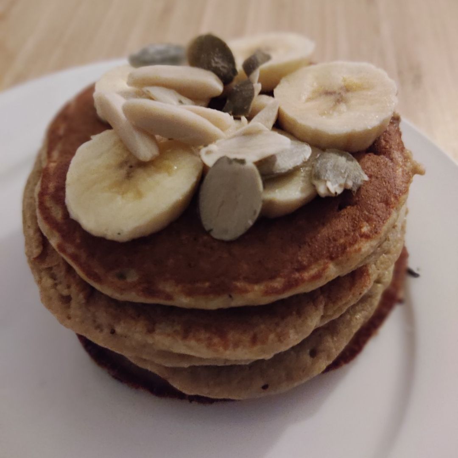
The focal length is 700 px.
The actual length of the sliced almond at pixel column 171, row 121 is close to 2.1 centimetres.
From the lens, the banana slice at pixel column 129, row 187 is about 13.7 centimetres away.
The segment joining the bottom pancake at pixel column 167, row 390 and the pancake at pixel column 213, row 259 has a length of 3.4 centimetres.
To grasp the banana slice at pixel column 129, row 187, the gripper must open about 2.6 centimetres.
